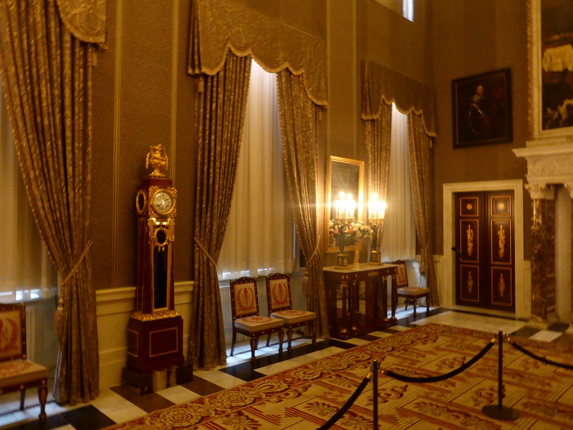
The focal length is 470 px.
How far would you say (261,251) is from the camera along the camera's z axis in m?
6.37

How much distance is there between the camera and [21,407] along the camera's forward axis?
4.01 metres

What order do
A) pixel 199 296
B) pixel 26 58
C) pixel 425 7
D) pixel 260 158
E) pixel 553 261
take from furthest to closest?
pixel 425 7 → pixel 553 261 → pixel 260 158 → pixel 199 296 → pixel 26 58

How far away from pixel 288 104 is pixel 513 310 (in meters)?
5.51

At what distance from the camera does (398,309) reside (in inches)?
346

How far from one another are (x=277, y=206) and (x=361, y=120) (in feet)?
7.69

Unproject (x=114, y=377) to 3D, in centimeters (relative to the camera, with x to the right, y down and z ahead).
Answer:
(-171, 160, 465)

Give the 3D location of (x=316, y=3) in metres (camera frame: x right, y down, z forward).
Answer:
(0.45, -3.18, 6.98)

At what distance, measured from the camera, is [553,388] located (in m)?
4.66

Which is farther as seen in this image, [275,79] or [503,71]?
[503,71]

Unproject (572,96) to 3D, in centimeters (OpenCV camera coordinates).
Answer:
(459, -190, 743)

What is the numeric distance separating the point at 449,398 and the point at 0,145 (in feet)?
15.5

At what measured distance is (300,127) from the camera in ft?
21.4

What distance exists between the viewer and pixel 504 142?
8405 mm

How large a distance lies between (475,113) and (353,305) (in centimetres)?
463

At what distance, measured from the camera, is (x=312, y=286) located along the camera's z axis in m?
6.52

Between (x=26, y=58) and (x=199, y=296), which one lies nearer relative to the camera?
(x=26, y=58)

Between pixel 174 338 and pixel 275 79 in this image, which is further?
pixel 275 79

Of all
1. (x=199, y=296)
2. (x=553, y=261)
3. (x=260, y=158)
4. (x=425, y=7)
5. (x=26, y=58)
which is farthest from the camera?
(x=425, y=7)

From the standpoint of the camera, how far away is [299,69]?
6542 mm

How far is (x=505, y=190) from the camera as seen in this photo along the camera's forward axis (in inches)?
332

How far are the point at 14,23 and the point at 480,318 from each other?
7.80 m

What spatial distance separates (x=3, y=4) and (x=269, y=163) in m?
3.50
